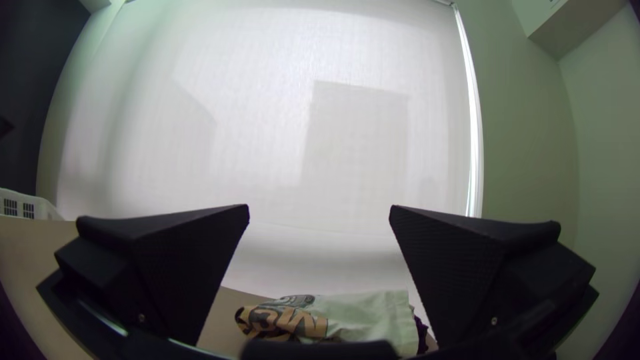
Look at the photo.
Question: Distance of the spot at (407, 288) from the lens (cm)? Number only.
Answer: 60.0

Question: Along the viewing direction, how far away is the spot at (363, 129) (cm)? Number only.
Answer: 69.0

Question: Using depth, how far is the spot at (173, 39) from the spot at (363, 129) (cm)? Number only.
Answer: 86.7

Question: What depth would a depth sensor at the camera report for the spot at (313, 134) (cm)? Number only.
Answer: 68.1

